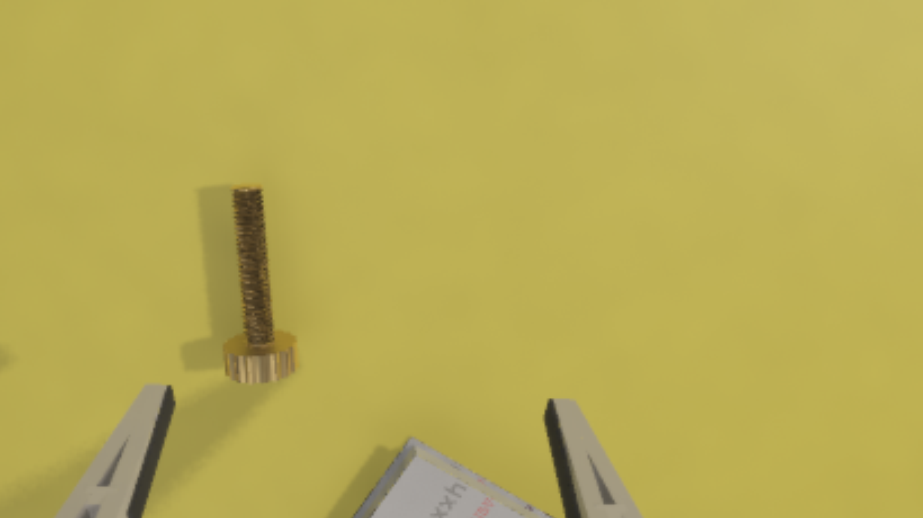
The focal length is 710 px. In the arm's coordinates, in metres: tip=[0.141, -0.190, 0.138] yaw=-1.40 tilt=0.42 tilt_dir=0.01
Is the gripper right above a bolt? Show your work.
Bolt: at (260, 341)
Spot straight below the gripper: (349, 306)
Gap right in the picture ≈ -0.023 m
Gap up in the picture ≈ -0.005 m
Picture right, in the arm's axes = (cos(yaw), sin(yaw)) = (cos(-1.40), sin(-1.40)) = (0.170, -0.985)
Picture up, in the arm's axes = (-sin(yaw), cos(yaw)) = (0.985, 0.170)
Move = gap right × picture right + gap up × picture up = -0.023 × (0.170, -0.985) + (-0.005) × (0.985, 0.170) = (-0.009, 0.022) m
New position = tip + move = (0.141, -0.190) + (-0.009, 0.022) = (0.132, -0.168) m
Length of the move = √((-0.009)² + 0.022²) = 0.024 m
Lined up (within 0.02 m)? 0.024 ≥ 0.02, so no
